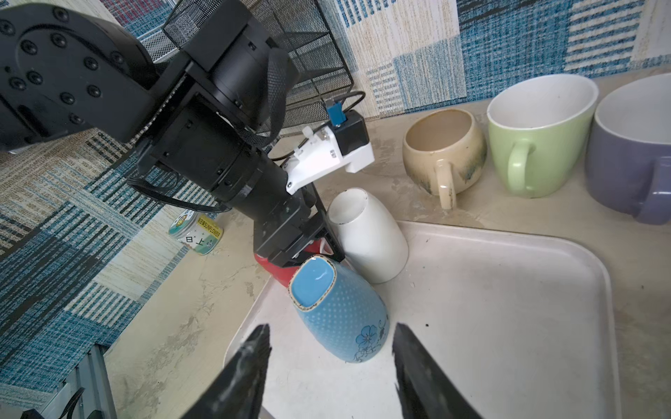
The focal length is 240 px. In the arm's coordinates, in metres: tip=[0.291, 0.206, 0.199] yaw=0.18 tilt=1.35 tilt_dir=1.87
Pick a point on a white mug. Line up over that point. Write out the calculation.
White mug: pixel (367, 235)
Where the gripper would land: below the picture
Gap right in the picture ≈ -0.012 m
Gap up in the picture ≈ 0.143 m
Picture right, in the arm's axes = (cos(yaw), sin(yaw)) = (cos(0.18), sin(0.18)) = (0.984, 0.179)
Picture up, in the arm's axes = (-sin(yaw), cos(yaw)) = (-0.179, 0.984)
Move = gap right × picture right + gap up × picture up = -0.012 × (0.984, 0.179) + 0.143 × (-0.179, 0.984) = (-0.037, 0.139) m
Target = tip + move = (0.291, 0.206) + (-0.037, 0.139) = (0.254, 0.345) m
Length of the move = √((-0.037)² + 0.139²) = 0.144 m
Lined up before the move (within 0.02 m)? 0.144 ≥ 0.02, so no
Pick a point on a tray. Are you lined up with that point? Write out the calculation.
Tray: pixel (508, 308)
Where the gripper would land: below the picture
Gap right in the picture ≈ 0.095 m
Gap up in the picture ≈ 0.073 m
Picture right, in the arm's axes = (cos(yaw), sin(yaw)) = (cos(0.18), sin(0.18)) = (0.984, 0.179)
Picture up, in the arm's axes = (-sin(yaw), cos(yaw)) = (-0.179, 0.984)
Move = gap right × picture right + gap up × picture up = 0.095 × (0.984, 0.179) + 0.073 × (-0.179, 0.984) = (0.080, 0.089) m
Target = tip + move = (0.291, 0.206) + (0.080, 0.089) = (0.371, 0.295) m
Length of the move = √(0.080² + 0.089²) = 0.120 m
Lined up (within 0.02 m)? 0.120 ≥ 0.02, so no
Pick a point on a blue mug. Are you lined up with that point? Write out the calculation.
Blue mug: pixel (337, 312)
Where the gripper would land: below the picture
Gap right in the picture ≈ -0.049 m
Gap up in the picture ≈ 0.068 m
Picture right, in the arm's axes = (cos(yaw), sin(yaw)) = (cos(0.18), sin(0.18)) = (0.984, 0.179)
Picture up, in the arm's axes = (-sin(yaw), cos(yaw)) = (-0.179, 0.984)
Move = gap right × picture right + gap up × picture up = -0.049 × (0.984, 0.179) + 0.068 × (-0.179, 0.984) = (-0.060, 0.058) m
Target = tip + move = (0.291, 0.206) + (-0.060, 0.058) = (0.231, 0.264) m
Length of the move = √((-0.060)² + 0.058²) = 0.083 m
Lined up (within 0.02 m)? 0.083 ≥ 0.02, so no
